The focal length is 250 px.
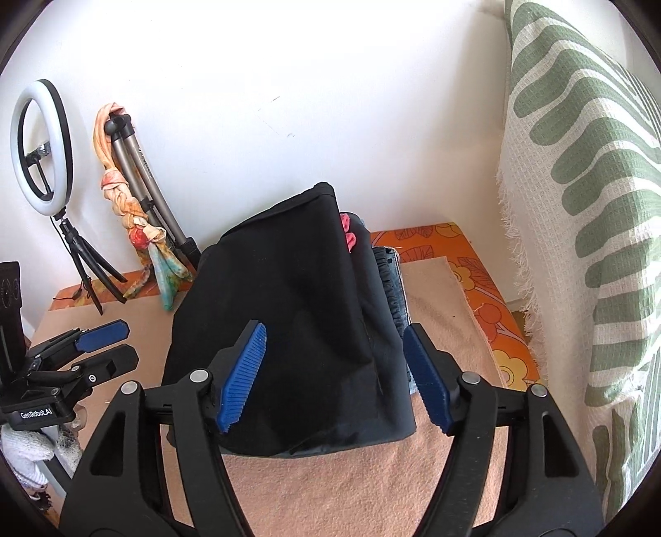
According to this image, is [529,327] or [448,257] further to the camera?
[448,257]

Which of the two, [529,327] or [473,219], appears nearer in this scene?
[529,327]

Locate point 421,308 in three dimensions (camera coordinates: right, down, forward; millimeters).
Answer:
(116, 60, 311)

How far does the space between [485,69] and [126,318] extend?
70.1 centimetres

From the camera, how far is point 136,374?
0.267 metres

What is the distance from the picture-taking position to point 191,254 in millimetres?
380

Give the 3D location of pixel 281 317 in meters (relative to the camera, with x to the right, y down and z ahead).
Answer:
(-0.042, 0.047, 0.209)

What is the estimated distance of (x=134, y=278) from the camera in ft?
1.431

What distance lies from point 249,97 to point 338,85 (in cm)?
11.2

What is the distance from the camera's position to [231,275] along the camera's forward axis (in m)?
0.259

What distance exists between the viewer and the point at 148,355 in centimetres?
29.2

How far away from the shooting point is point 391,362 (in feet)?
0.587

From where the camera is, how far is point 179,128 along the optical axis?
275mm

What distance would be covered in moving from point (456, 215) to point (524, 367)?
0.271 metres

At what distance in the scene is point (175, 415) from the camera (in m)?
0.052

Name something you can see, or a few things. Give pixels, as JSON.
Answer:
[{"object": "ring light", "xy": [41, 141]}, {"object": "green-patterned cushion", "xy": [587, 215]}, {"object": "peach blanket", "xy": [355, 488]}]

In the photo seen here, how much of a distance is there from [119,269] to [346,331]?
57.3 cm

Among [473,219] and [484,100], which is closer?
[484,100]
